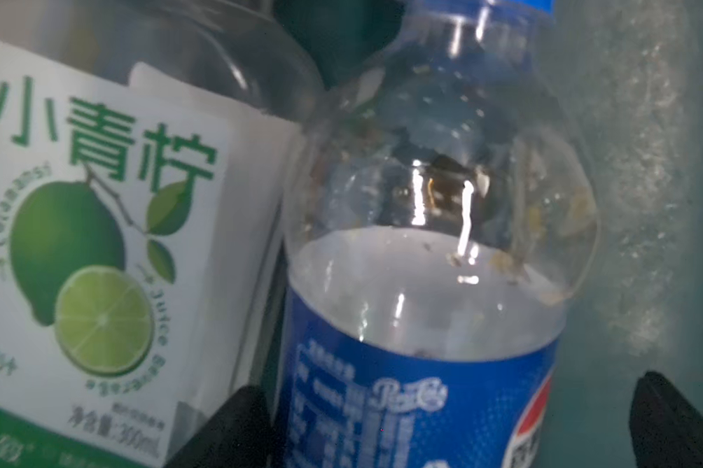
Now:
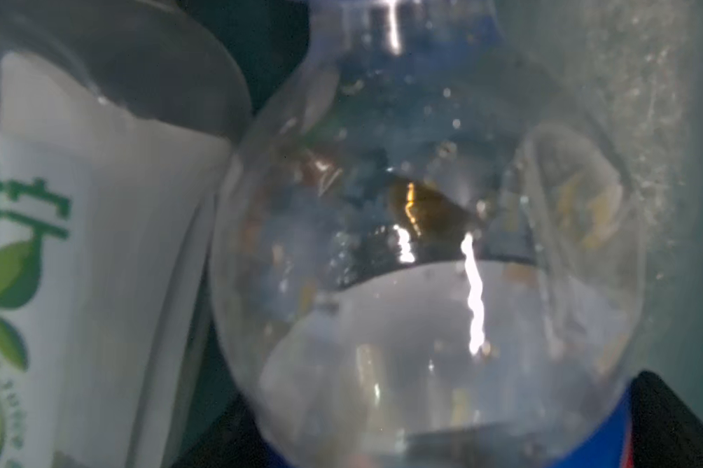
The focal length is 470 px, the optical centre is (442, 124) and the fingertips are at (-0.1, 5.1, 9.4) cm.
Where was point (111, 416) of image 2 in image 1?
[228, 325]
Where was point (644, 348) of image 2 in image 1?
[647, 300]
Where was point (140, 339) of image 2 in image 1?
[250, 272]
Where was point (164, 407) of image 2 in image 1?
[261, 327]
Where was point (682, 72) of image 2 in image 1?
[673, 63]
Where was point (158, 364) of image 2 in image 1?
[257, 295]
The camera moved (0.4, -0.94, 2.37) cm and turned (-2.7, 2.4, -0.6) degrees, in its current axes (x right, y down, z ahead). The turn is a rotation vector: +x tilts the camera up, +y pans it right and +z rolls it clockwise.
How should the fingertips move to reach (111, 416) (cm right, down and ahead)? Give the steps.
In image 1: (228, 325)
Lens distortion: small
Corrected for the turn = (228, 325) rotated by (2.7, -2.4, 0.6) degrees = (206, 301)
Shift in y = 301 - 416 = -115 px
Pixels from centre = 301 - 124 = 177 px
Depth = (focal length · move down - pixels from centre · move ahead) / shift = (470 · (-0.94) - 177 · 2.37) / (-115) = (-441.8 - 419.49) / (-115) = -861.29 / (-115) = 7.5 cm
Right of the camera ≈ -5.3 cm
Down from the camera ≈ 4.3 cm
Offset = (right, down, depth) - fingertips = (-5.3, 4.3, 7.5) - (-0.1, 5.1, 9.4) = (-5.2, -0.8, -1.9) cm
Between the fingers? no
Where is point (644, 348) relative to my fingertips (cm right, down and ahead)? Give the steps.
In image 1: (647, 300)
Lens distortion: small
Corrected for the turn = (647, 300) rotated by (2.7, -2.4, 0.6) degrees = (619, 274)
Shift in y = 274 - 348 = -74 px
Pixels from centre = 274 - 124 = 150 px
Depth = (focal length · move down - pixels from centre · move ahead) / shift = (470 · (-0.94) - 150 · 2.37) / (-74) = (-441.8 - 355.5) / (-74) = -797.3 / (-74) = 10.8 cm
Right of the camera ≈ 4.6 cm
Down from the camera ≈ 4.8 cm
Offset = (right, down, depth) - fingertips = (4.6, 4.8, 10.8) - (-0.1, 5.1, 9.4) = (4.7, -0.3, 1.4) cm
Between the fingers? maybe
